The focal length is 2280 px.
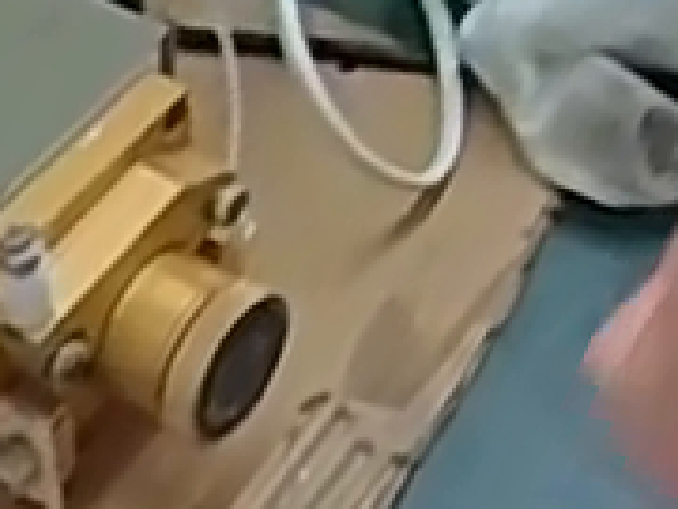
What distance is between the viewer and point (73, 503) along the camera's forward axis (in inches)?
17.81

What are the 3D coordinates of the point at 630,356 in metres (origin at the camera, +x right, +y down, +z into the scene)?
(0.045, 0.016, 0.359)

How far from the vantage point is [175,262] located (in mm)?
438

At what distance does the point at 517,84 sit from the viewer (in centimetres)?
50.9

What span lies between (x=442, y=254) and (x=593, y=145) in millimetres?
43

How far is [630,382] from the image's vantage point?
1.185ft

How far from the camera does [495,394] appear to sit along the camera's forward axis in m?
0.48

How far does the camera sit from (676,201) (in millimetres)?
511

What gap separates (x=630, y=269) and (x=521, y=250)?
0.079 ft

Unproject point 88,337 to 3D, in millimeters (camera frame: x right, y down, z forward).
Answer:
(-47, 16, 426)

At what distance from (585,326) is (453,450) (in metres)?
0.04

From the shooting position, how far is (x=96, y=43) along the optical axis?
0.45 metres

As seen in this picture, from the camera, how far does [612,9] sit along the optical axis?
49.7cm

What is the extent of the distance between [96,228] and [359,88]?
5.06 inches

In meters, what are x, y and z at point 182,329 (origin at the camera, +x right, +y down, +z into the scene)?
(-0.030, 0.014, 0.433)

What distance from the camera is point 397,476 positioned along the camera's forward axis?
18.48 inches

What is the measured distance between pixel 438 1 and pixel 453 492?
0.12m

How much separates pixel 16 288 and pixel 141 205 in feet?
0.13
